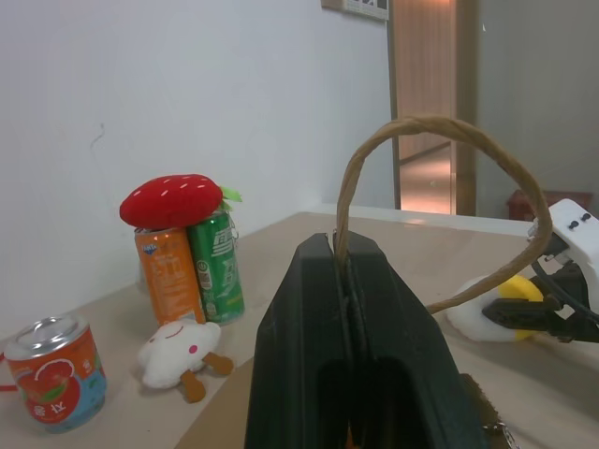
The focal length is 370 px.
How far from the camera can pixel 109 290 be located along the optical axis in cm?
59.6

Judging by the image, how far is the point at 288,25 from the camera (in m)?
0.842

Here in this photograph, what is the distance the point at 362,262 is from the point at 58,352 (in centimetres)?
34.7

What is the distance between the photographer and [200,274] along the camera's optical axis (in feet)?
1.474

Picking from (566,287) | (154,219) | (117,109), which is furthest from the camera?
(117,109)

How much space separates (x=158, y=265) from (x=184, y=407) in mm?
153

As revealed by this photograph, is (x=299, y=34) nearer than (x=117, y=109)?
No

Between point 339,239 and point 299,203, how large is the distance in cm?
84.5

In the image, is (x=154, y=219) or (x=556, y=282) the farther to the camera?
(x=154, y=219)

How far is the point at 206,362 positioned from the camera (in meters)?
0.374

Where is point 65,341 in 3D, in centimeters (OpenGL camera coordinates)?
(-20.9, -10.5, -32.6)

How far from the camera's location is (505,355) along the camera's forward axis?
349 mm

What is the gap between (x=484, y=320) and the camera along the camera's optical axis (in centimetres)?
37.5

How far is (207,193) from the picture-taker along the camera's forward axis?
414 mm

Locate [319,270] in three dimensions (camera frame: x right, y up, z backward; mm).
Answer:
(4, -9, -72)

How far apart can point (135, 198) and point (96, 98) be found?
0.884ft

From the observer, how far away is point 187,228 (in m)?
0.444

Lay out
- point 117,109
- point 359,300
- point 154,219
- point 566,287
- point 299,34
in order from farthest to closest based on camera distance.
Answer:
1. point 299,34
2. point 117,109
3. point 154,219
4. point 566,287
5. point 359,300

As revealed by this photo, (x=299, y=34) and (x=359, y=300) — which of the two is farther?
(x=299, y=34)

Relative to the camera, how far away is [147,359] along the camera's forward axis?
367 millimetres

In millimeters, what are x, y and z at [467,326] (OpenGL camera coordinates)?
(174, -106, -382)

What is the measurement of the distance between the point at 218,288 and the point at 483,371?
0.970ft

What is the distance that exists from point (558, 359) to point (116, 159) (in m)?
0.631
